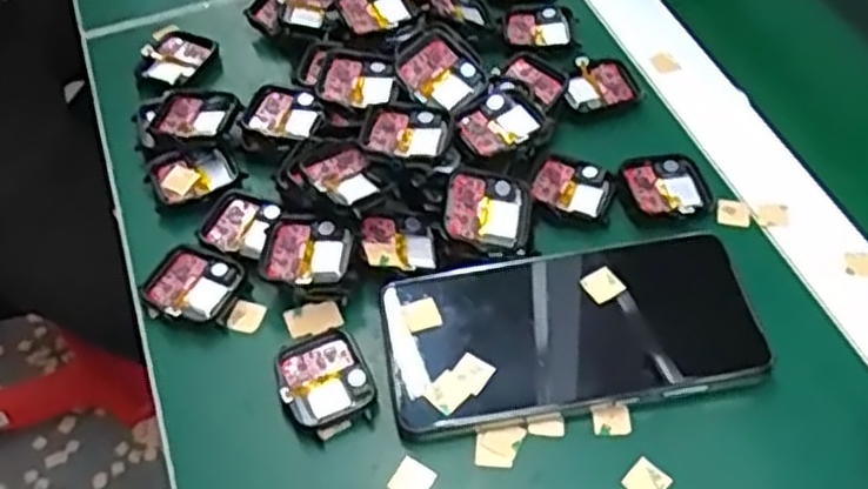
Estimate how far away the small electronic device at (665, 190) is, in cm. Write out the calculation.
Opposite edges: (622, 185), (707, 185)
Real size parallel to the image plane ~ 4.3 cm
Apparent size = 707 - 622 = 85 px
Focal length ~ 880 px
Distance = focal length * real size / apparent size = 880 * 4.3 / 85 = 44.5 cm
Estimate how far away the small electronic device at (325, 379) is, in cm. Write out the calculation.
Opposite edges: (279, 397), (365, 363)
Real size parallel to the image plane ~ 4.1 cm
Apparent size = sqrt((365 - 279)**2 + (397 - 363)**2) = 92 px
Distance = focal length * real size / apparent size = 880 * 4.1 / 92 = 39.2 cm
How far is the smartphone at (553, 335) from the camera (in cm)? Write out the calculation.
Opposite edges: (388, 365), (748, 303)
Real size parallel to the image plane ~ 16.3 cm
Apparent size = sqrt((748 - 388)**2 + (365 - 303)**2) = 365 px
Distance = focal length * real size / apparent size = 880 * 16.3 / 365 = 39.3 cm
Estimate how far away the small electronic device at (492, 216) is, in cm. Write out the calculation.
Opposite edges: (443, 211), (531, 211)
Real size parallel to the image plane ~ 4.2 cm
Apparent size = 531 - 443 = 88 px
Distance = focal length * real size / apparent size = 880 * 4.2 / 88 = 42.0 cm
